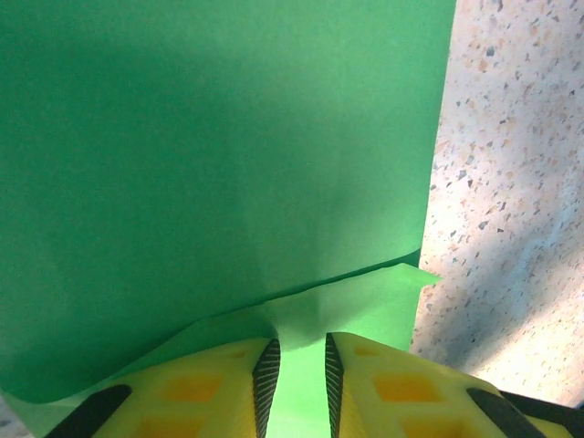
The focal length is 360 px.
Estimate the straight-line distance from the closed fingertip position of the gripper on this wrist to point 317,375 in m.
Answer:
0.021

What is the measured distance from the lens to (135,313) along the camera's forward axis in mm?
69

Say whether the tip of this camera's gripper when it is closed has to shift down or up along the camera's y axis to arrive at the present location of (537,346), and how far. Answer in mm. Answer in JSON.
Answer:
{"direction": "down", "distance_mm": 37}

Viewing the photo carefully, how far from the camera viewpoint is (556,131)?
0.380ft

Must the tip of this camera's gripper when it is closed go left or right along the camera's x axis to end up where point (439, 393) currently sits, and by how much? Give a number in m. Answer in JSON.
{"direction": "right", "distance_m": 0.024}

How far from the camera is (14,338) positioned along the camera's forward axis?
0.060 meters

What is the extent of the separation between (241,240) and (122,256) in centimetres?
2.3

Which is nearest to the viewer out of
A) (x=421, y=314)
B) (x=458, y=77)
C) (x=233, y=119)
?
(x=233, y=119)

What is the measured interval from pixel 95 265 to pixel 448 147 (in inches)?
3.41

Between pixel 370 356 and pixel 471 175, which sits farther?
pixel 471 175

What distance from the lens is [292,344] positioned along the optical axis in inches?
3.78

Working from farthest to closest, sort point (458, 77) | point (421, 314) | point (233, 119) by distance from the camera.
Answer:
point (421, 314) → point (458, 77) → point (233, 119)

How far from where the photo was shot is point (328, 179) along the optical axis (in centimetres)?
7.9

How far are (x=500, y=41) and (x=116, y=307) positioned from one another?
0.106 metres

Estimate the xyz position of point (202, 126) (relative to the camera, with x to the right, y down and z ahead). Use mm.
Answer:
(-15, -16, 61)

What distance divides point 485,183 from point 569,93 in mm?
40

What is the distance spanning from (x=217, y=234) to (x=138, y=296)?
0.019m

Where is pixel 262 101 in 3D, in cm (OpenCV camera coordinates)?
(-0.5, -2.1, 6.4)

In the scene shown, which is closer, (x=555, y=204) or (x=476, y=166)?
(x=476, y=166)

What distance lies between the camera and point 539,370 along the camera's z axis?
8.40 inches

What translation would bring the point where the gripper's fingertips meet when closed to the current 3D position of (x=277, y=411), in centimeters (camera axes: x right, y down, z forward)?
(-0.6, 2.4, 1.3)

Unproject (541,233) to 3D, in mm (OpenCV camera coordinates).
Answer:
(100, 6, 141)

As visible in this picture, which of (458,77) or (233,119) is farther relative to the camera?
(458,77)

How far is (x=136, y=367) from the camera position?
0.073 meters

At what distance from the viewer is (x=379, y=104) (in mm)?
77

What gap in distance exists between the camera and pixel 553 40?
0.317ft

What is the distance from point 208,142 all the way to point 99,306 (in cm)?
3.6
